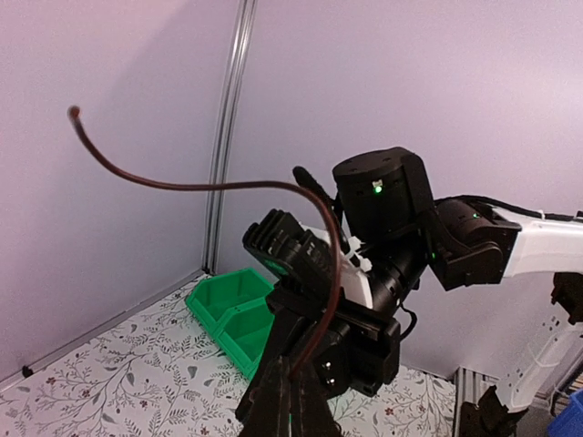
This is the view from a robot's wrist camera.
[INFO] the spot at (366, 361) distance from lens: 18.3 cm
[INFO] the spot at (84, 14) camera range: 32.9 cm
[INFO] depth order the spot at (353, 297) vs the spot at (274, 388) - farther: The spot at (353, 297)
